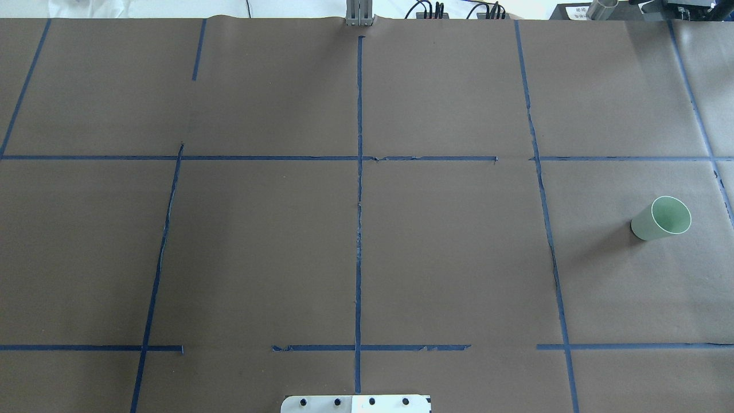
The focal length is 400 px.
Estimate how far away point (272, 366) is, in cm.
74.2
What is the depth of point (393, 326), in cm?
76.8
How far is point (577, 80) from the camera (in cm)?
97.8
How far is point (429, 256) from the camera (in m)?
0.818
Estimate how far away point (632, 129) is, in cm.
93.0
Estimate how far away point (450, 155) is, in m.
0.901
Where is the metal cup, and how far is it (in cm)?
(600, 10), 107.5 cm
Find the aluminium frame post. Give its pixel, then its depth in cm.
(359, 12), 99.4 cm
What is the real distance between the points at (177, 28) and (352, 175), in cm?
61.8
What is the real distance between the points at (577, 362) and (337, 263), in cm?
49.5
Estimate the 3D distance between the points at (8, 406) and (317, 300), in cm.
57.4
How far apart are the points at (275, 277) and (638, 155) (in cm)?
84.5
